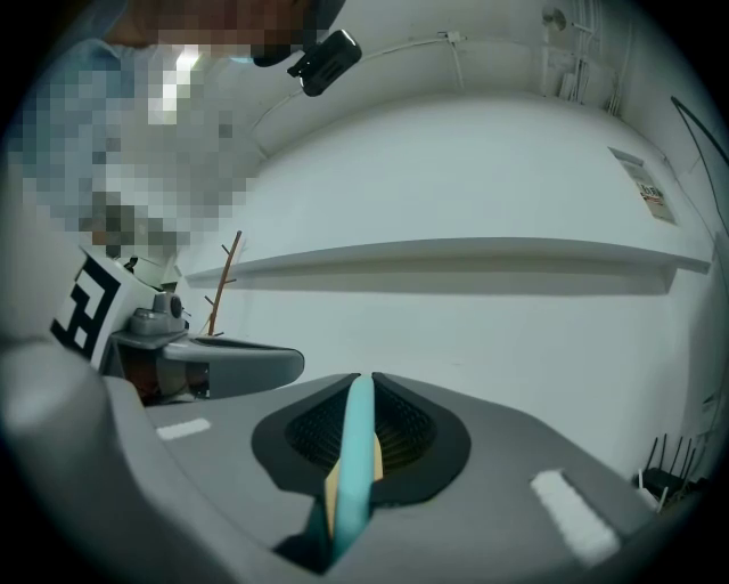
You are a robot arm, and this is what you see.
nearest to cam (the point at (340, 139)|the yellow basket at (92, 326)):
not in this picture
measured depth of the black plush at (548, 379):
not visible
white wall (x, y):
(480, 341)
